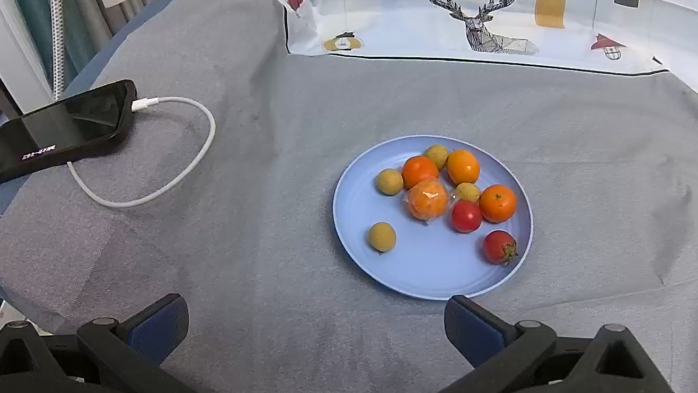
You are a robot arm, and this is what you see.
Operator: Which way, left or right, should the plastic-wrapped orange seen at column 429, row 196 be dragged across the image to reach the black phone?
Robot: Left
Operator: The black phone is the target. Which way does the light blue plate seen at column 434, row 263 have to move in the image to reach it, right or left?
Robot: Left
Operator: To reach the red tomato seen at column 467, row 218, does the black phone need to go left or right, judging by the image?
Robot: Right
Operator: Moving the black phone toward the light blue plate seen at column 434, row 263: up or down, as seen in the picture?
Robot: Down
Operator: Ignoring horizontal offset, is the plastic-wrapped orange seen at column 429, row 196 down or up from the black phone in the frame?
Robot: Down
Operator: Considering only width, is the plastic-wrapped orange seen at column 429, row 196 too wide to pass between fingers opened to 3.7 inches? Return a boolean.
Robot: False
